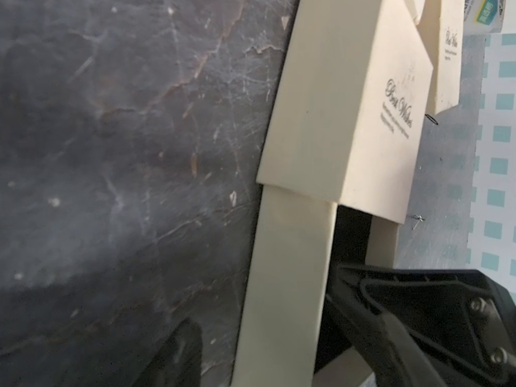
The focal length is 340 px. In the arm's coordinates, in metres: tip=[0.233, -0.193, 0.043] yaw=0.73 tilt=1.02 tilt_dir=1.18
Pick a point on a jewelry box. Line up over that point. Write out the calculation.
Jewelry box: pixel (342, 97)
Where the gripper would land: (206, 303)
Gap right in the picture ≈ 0.039 m
Gap up in the picture ≈ 0.063 m
Picture right, in the arm's axes = (cos(yaw), sin(yaw)) = (cos(0.73), sin(0.73)) = (0.745, 0.667)
Picture up, in the arm's axes = (-sin(yaw), cos(yaw)) = (-0.667, 0.745)
Move = gap right × picture right + gap up × picture up = 0.039 × (0.745, 0.667) + 0.063 × (-0.667, 0.745) = (-0.013, 0.073) m
Goal = tip + move = (0.233, -0.193) + (-0.013, 0.073) = (0.220, -0.120) m
Distance to move = √((-0.013)² + 0.073²) = 0.074 m
Lined up before the move (within 0.02 m)? 0.074 ≥ 0.02, so no
